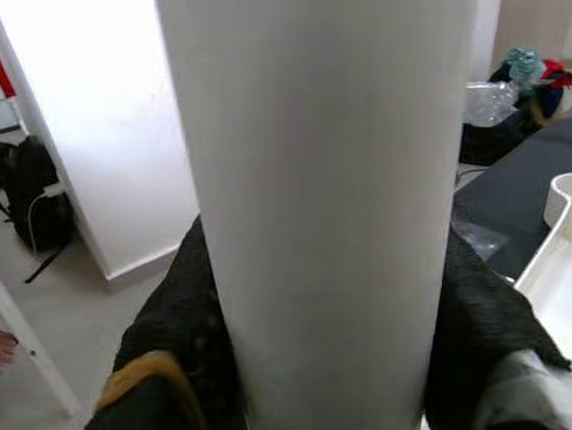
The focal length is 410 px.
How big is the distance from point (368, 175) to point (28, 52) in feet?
4.042

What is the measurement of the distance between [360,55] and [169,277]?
4.9 cm

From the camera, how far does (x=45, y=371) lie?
96.6cm

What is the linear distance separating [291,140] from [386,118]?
0.045ft

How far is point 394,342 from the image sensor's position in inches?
2.19

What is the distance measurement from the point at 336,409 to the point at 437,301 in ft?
0.070

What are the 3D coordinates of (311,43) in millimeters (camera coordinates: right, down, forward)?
(3, -21, 49)

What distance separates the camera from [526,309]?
64 millimetres

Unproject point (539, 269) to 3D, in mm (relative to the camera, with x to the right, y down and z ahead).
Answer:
(161, 34, 260)

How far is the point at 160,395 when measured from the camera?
61 millimetres

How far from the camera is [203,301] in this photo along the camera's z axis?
6.3cm

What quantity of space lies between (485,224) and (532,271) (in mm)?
109

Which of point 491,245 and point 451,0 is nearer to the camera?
point 451,0

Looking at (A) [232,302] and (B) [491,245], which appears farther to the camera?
(B) [491,245]

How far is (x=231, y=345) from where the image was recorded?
62 millimetres

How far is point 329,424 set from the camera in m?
0.062

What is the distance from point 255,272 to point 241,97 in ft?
0.080

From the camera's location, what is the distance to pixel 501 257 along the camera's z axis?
318mm

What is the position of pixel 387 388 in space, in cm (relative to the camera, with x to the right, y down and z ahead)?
(1.4, 2.4, 5.8)

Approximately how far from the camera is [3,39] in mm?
1055
